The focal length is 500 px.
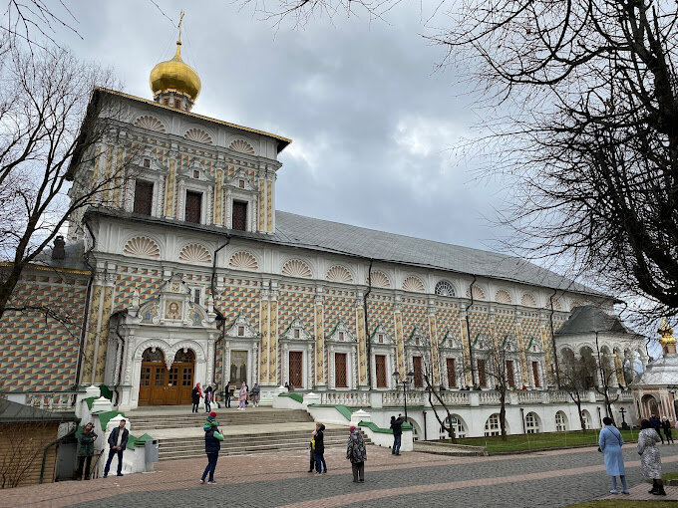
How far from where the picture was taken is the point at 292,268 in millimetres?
25062

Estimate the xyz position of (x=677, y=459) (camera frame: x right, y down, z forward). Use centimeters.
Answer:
(957, 582, 1424)

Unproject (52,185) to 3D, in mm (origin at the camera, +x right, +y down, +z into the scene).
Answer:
(-8027, -1913, 14102)

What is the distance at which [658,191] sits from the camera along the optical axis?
19.7 feet

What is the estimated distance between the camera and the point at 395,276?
28516 mm

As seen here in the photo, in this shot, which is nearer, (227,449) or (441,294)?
(227,449)

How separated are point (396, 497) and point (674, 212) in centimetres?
582

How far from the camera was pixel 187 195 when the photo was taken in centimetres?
2397

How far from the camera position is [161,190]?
22.8m

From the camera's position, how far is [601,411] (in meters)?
30.2

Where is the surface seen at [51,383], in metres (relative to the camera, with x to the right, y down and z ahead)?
(-10.22, 4.62, 17.89)

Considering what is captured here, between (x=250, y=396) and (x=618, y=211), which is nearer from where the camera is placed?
(x=618, y=211)

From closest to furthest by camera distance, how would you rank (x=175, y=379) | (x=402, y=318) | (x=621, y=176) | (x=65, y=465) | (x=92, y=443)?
(x=621, y=176), (x=92, y=443), (x=65, y=465), (x=175, y=379), (x=402, y=318)

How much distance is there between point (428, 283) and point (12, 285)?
71.8 ft

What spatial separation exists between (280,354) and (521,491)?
15.9 m

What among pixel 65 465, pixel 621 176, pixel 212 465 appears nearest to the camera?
pixel 621 176

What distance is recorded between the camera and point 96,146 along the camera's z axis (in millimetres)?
22188

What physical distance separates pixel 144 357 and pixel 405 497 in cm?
1467

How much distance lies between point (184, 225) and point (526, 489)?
17.7 metres

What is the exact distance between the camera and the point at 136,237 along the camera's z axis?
2127 cm

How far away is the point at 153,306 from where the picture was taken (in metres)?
20.3

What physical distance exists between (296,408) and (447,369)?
39.2ft

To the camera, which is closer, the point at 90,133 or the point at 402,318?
the point at 90,133
